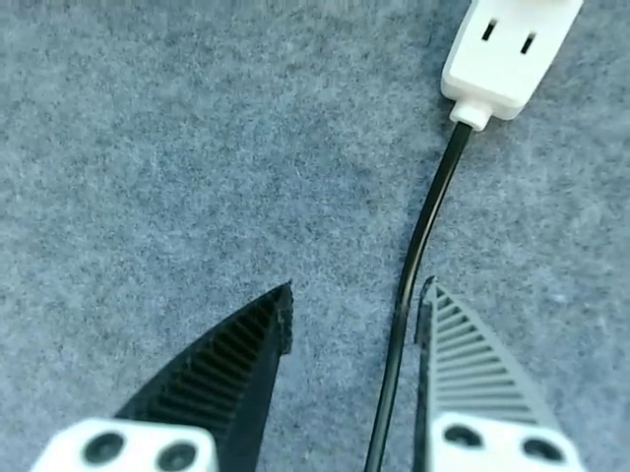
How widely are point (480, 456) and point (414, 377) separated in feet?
0.343

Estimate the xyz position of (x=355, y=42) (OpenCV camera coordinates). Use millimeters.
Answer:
(18, -84, 191)

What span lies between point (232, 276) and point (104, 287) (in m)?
0.065

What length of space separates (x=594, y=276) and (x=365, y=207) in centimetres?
8.7

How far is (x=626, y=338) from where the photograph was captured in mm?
154

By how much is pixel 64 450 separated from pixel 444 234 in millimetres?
143

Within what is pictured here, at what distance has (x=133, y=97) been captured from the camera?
211 mm

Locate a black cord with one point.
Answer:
[423,237]

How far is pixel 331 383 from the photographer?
182 mm

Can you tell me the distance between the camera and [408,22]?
0.184 metres

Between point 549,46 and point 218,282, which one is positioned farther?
point 218,282

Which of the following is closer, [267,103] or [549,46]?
[549,46]

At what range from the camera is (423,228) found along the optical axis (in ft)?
0.556

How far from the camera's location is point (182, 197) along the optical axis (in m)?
0.204

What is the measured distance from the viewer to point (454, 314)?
112mm

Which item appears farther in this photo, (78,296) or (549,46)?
(78,296)

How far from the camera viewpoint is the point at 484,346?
100 millimetres

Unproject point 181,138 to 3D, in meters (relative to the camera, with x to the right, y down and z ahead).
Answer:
(-0.061, -0.046, 0.205)
